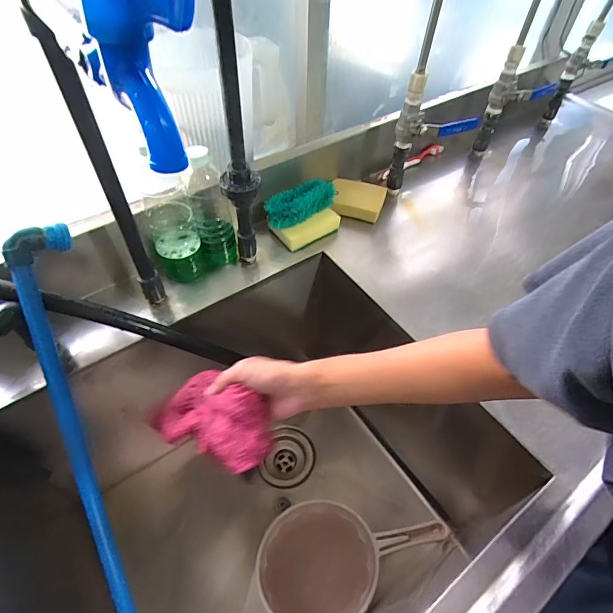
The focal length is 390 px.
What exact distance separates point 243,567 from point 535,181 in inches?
43.78

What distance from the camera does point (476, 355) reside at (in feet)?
1.287

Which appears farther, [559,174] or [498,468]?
[559,174]

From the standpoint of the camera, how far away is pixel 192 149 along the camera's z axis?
48.5 centimetres

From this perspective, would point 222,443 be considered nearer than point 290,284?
Yes

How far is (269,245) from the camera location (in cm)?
63.9

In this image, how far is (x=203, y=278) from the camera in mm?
598

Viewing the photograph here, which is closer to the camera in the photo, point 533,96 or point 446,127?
point 446,127

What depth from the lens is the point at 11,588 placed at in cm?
50.8

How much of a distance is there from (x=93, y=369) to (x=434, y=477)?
600 millimetres

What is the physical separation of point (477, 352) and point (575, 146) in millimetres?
890

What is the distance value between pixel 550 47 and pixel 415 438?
908mm

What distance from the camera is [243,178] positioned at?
494 mm

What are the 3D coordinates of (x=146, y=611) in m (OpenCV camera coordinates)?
(-0.247, 0.470, 0.600)

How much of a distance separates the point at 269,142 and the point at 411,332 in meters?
0.435

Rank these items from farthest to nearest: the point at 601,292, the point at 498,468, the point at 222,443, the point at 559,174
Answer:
the point at 559,174 → the point at 498,468 → the point at 222,443 → the point at 601,292

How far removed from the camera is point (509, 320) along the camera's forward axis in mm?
350

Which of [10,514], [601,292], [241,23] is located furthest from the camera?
[241,23]

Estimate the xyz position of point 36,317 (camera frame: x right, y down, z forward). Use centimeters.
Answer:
(-30.7, 1.2, 44.3)

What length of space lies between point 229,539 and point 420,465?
1.205ft

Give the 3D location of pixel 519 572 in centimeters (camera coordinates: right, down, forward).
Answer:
(19.8, 24.8, 36.3)

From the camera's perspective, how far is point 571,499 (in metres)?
0.398

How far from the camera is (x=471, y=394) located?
1.316ft
